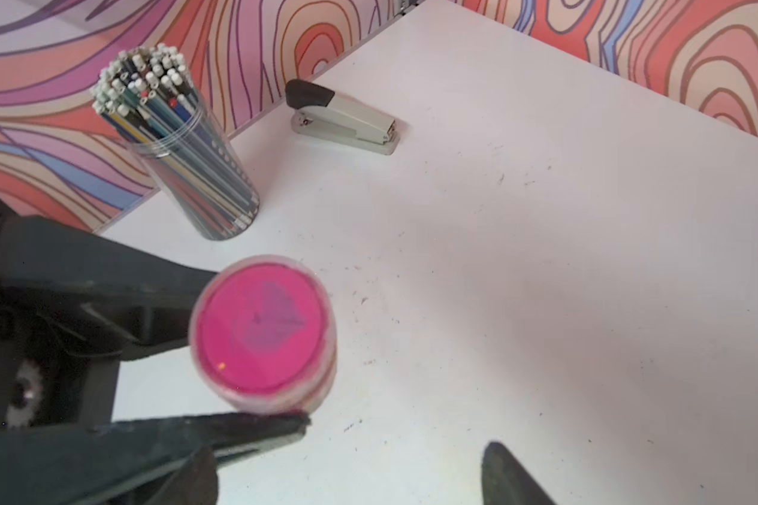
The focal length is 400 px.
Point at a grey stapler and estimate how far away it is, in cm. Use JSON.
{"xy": [333, 116], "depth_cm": 49.4}
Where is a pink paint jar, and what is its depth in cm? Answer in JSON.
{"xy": [261, 284], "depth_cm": 9.8}
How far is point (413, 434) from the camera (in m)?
0.33
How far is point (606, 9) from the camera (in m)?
0.48
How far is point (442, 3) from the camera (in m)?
0.65
